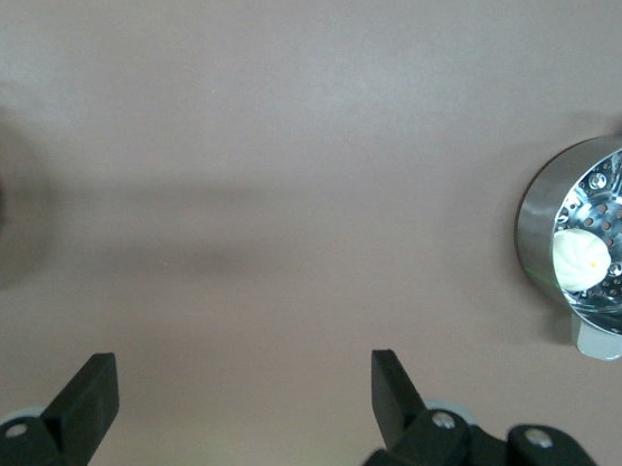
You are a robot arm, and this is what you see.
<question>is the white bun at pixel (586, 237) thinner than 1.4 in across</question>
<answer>Nope.</answer>
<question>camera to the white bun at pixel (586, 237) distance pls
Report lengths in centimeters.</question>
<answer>It's roughly 53.5 cm from the lens.</answer>
